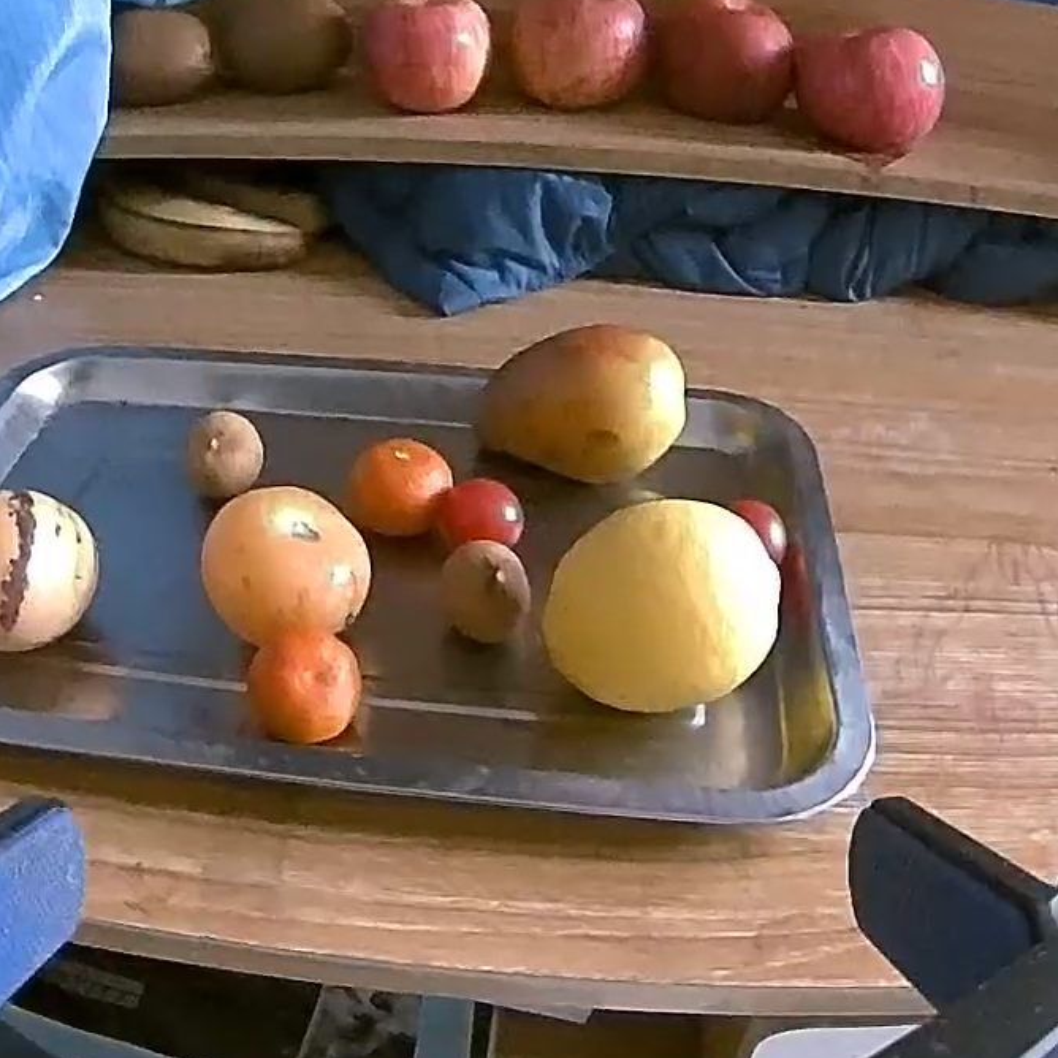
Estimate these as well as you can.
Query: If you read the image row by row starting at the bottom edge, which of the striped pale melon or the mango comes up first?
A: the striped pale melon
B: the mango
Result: A
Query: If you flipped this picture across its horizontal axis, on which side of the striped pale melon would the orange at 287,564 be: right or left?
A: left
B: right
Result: B
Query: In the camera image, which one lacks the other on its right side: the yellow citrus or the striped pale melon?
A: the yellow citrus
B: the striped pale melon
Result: A
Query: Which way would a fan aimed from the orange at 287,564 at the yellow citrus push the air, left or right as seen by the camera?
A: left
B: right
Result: B
